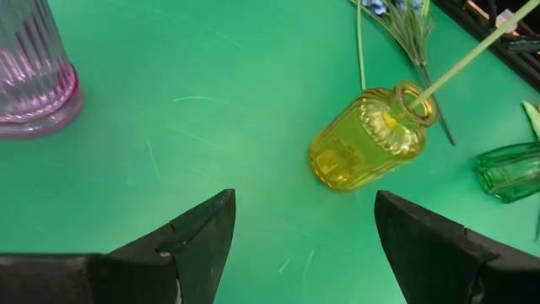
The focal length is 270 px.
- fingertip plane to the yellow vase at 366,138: 0.083 metres
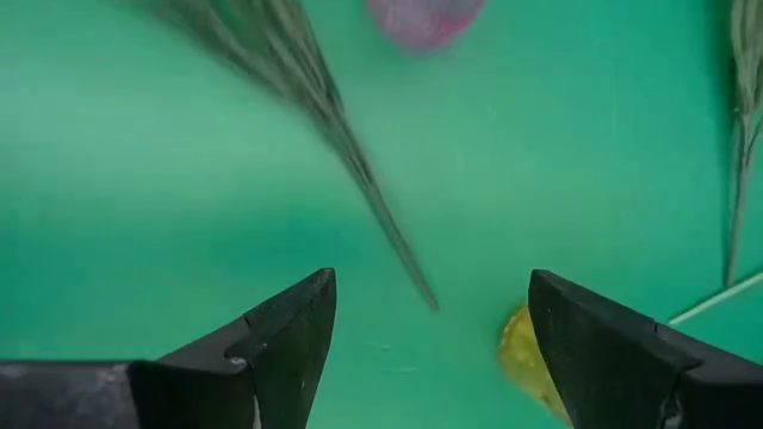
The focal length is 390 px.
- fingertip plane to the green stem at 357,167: 0.126 metres
